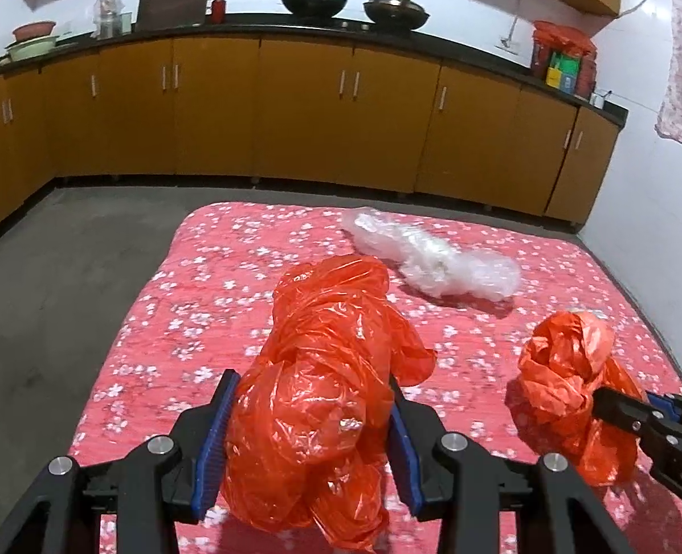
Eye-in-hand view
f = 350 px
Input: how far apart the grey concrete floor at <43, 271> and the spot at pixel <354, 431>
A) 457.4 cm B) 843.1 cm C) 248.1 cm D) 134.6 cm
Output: D)
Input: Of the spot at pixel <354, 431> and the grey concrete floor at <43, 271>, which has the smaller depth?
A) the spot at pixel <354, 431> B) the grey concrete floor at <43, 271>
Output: A)
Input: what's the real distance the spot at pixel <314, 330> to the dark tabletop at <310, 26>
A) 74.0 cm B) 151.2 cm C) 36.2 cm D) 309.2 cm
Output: B)
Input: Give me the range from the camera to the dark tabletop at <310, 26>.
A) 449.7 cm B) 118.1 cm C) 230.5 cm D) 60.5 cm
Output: B)
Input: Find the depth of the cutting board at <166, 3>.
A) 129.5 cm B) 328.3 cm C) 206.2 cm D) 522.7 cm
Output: A)
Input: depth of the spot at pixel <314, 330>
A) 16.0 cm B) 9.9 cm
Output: B)
